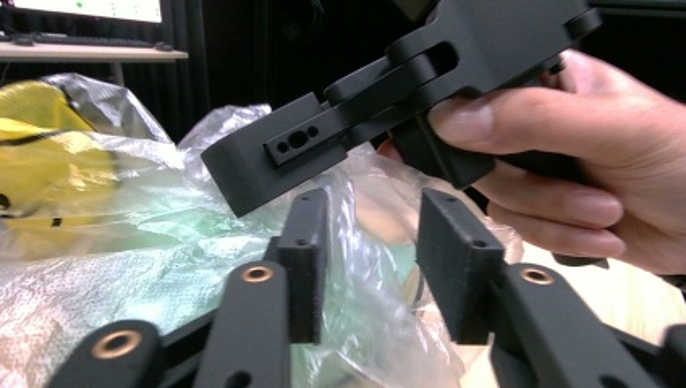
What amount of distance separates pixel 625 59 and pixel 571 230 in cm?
120.7

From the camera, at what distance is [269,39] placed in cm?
149.0

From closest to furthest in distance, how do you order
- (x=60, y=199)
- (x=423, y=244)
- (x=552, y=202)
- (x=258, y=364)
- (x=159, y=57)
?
(x=258, y=364) < (x=60, y=199) < (x=552, y=202) < (x=423, y=244) < (x=159, y=57)

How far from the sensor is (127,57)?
4.627 feet

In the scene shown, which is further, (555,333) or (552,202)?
(552,202)

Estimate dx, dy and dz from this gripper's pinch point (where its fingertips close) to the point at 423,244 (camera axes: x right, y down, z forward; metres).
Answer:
(0.019, 0.010, 0.011)

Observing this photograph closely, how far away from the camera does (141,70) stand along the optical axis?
209.5 centimetres

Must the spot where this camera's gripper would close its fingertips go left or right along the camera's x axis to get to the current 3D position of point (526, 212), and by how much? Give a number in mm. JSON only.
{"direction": "right", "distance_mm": 51}

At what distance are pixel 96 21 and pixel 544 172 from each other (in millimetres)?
2114

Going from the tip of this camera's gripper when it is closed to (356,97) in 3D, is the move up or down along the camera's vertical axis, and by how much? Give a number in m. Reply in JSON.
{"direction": "up", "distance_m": 0.032}

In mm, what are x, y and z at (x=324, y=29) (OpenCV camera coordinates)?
(-77, -681, 1449)

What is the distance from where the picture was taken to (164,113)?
2304 millimetres

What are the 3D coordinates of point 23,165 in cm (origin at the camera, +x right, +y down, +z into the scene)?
(-7.2, -0.6, 7.8)

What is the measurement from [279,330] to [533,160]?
9.4 centimetres

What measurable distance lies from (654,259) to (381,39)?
4.453 ft

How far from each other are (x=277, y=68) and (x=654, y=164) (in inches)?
64.02

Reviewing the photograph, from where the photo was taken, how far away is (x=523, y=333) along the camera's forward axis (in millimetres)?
71

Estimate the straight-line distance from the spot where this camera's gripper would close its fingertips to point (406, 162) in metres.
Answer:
0.04

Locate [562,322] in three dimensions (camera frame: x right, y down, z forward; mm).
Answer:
(42, 25, 67)

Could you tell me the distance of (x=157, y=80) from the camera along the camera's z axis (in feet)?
7.19

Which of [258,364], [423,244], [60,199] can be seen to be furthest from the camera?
[423,244]

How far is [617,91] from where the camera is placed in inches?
4.04

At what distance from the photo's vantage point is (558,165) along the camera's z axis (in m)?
0.11

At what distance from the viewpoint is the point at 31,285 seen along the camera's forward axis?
0.07 meters

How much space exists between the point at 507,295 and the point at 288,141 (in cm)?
6.4

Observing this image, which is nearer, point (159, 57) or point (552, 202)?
point (552, 202)
